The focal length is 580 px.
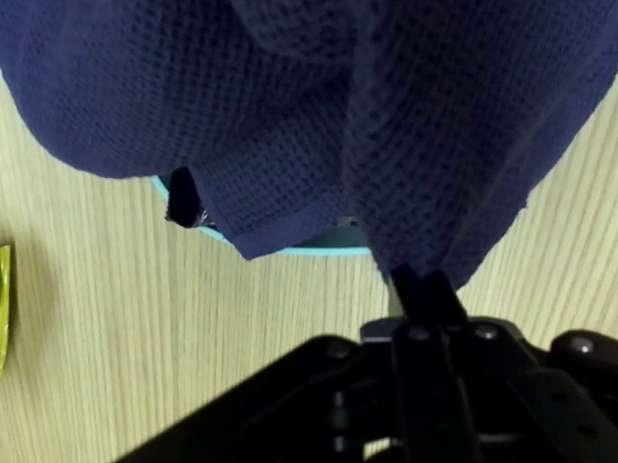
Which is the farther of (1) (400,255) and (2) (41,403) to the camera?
(2) (41,403)

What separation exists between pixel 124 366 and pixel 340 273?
15.1 cm

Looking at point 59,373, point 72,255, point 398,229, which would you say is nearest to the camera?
point 398,229

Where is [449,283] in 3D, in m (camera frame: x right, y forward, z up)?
(0.038, 0.155, -0.014)

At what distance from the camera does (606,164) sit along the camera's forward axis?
0.28 m

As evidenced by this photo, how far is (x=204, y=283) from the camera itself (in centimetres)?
32.9

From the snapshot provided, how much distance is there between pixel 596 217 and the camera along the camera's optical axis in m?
0.29

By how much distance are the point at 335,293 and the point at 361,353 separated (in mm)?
199

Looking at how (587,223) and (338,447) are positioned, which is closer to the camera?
(338,447)

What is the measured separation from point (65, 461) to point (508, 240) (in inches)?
12.85

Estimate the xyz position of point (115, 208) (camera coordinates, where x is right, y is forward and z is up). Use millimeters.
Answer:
(-104, 316, 12)

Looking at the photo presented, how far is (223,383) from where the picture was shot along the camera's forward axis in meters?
0.36

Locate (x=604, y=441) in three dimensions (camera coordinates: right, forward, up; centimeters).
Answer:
(4.4, 8.5, -3.1)

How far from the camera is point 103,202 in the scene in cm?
31.5

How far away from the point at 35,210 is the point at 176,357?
11.6 centimetres

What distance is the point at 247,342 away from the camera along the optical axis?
342mm

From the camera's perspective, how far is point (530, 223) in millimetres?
295

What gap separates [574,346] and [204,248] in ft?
0.76

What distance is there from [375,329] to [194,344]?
228 mm

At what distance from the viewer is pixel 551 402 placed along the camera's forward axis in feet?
0.31

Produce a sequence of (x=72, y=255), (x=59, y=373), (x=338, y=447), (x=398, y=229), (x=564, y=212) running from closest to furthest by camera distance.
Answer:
(x=338, y=447)
(x=398, y=229)
(x=564, y=212)
(x=72, y=255)
(x=59, y=373)

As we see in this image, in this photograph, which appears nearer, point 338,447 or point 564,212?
point 338,447

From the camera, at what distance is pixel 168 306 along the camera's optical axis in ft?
1.11
